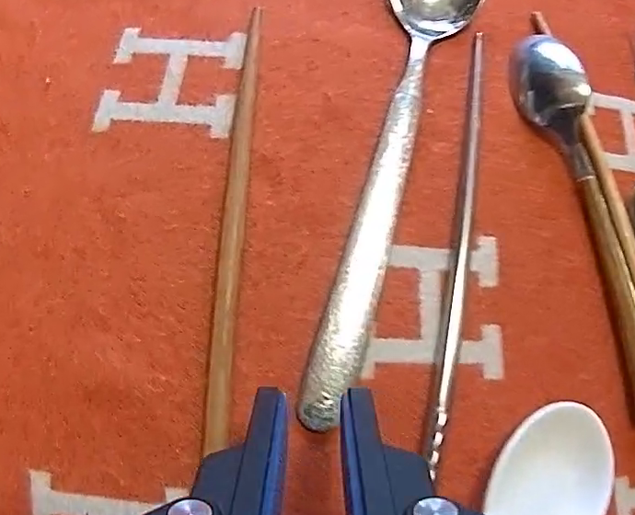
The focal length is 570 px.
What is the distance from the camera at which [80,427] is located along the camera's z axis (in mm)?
143

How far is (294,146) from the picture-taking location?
0.18 meters

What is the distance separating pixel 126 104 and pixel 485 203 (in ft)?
0.41

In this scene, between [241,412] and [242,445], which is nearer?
[242,445]

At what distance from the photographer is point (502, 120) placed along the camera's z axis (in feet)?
0.63

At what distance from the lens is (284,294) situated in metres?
0.16

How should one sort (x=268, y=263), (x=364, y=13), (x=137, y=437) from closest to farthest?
(x=137, y=437) < (x=268, y=263) < (x=364, y=13)

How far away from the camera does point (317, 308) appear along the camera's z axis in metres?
0.16

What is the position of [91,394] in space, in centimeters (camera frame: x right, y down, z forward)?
(-6.3, 3.9, 14.7)

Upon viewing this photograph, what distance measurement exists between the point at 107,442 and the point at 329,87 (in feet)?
0.44

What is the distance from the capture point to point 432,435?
152 mm

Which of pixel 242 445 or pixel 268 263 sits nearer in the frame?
pixel 242 445

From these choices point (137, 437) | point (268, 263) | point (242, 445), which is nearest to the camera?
point (242, 445)

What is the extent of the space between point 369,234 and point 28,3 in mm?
161

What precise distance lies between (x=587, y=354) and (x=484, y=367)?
3.8 centimetres

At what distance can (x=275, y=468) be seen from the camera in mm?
95

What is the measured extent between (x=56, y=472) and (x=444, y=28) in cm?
19.8

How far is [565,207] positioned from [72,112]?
17.2 centimetres

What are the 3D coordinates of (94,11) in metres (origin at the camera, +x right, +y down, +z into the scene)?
(-0.085, -0.093, 0.189)

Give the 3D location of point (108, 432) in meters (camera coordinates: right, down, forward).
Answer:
(-0.058, 0.048, 0.144)

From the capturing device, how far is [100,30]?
0.612 feet

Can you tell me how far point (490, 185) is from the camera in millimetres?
183

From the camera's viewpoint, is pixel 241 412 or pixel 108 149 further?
pixel 108 149
